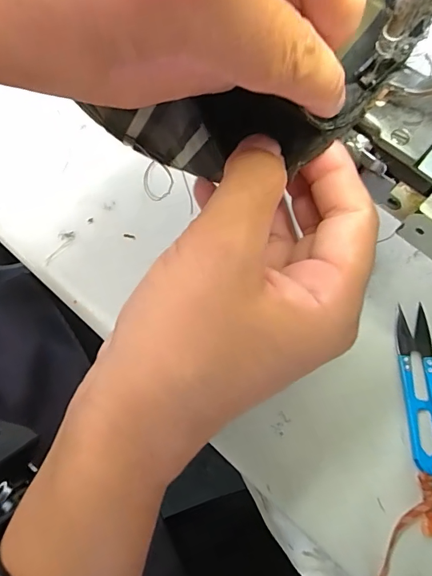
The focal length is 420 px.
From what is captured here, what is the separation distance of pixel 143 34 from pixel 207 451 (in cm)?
101.6

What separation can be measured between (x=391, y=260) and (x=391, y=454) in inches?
5.02

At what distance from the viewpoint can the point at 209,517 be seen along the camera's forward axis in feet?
1.631

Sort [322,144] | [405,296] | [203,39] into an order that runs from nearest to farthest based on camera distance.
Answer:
[203,39] < [322,144] < [405,296]

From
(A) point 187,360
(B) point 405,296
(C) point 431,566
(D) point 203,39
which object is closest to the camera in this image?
(D) point 203,39

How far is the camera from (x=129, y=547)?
0.495ft

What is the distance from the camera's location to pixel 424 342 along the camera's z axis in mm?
287

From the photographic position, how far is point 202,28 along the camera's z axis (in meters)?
0.099

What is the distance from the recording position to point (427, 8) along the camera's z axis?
0.148m

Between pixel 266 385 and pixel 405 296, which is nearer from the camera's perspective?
pixel 266 385

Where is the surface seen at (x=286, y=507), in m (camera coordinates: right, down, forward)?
(0.041, 0.131, 0.256)

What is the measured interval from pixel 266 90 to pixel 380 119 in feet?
0.233

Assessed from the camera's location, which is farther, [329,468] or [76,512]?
[329,468]

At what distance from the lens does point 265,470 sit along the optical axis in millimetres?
261

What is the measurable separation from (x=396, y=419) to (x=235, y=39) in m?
0.243

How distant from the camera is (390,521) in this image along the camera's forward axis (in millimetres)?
248

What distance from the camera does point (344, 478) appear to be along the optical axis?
0.261 m

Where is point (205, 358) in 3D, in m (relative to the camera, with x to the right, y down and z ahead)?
(-0.004, 0.022, 0.129)

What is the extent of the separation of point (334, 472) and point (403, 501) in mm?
39

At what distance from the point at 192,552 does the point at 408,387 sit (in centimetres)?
32.9

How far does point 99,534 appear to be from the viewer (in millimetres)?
143

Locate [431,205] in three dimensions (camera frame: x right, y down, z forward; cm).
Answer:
(8.5, -3.3, 17.6)
